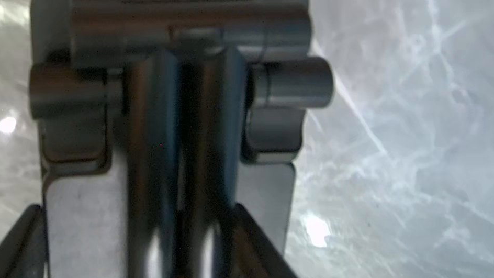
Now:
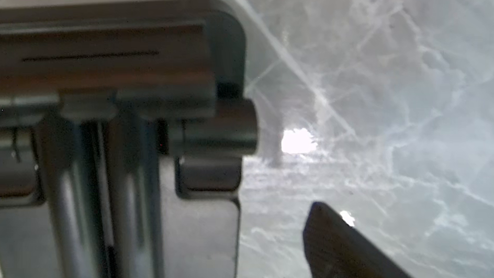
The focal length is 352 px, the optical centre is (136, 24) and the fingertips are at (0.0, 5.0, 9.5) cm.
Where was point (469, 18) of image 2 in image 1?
[493, 63]
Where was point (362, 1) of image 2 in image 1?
[409, 43]
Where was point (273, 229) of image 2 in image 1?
[305, 234]
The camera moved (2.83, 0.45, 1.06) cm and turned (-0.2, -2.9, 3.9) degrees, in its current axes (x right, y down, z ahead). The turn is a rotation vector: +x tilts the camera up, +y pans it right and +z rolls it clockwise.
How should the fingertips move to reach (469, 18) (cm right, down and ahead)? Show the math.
In image 1: (493, 63)
Lens distortion: small
Corrected for the turn = (493, 63) rotated by (0.2, 2.9, -3.9) degrees = (533, 38)
Disparity in x = 533 - 469 = 64 px
Pixels from centre = 533 - 136 = 397 px
Depth = (focal length * move right - pixels from centre * move ahead) / disparity = (352 * 2.83 - 397 * 1.06) / 64 = (996.16 - 420.82) / 64 = 575.34 / 64 = 9.0 cm
Right of the camera = (x - centre x) * depth / focal length = (469 - 136) * 9.0 / 352 = 8.5 cm
Down from the camera = (y - centre y) * depth / focal length = (18 - 24) * 9.0 / 352 = -0.2 cm
Offset = (right, down, depth) - fingertips = (8.5, -0.2, 9.0) - (0.0, 5.0, 9.5) = (8.5, -5.2, -0.5) cm
Would the fingertips close on that exact spot? no
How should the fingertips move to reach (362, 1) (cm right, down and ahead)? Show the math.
In image 1: (409, 43)
Lens distortion: small
Corrected for the turn = (409, 43) rotated by (0.2, 2.9, -3.9) degrees = (439, 23)
Disparity in x = 439 - 362 = 77 px
Pixels from centre = 439 - 136 = 303 px
Depth = (focal length * move right - pixels from centre * move ahead) / disparity = (352 * 2.83 - 303 * 1.06) / 77 = (996.16 - 321.18) / 77 = 674.98 / 77 = 8.8 cm
Right of the camera = (x - centre x) * depth / focal length = (362 - 136) * 8.8 / 352 = 5.7 cm
Down from the camera = (y - centre y) * depth / focal length = (1 - 24) * 8.8 / 352 = -0.6 cm
Offset = (right, down, depth) - fingertips = (5.7, -0.6, 8.8) - (0.0, 5.0, 9.5) = (5.7, -5.6, -0.7) cm
Would the fingertips close on that exact spot? no
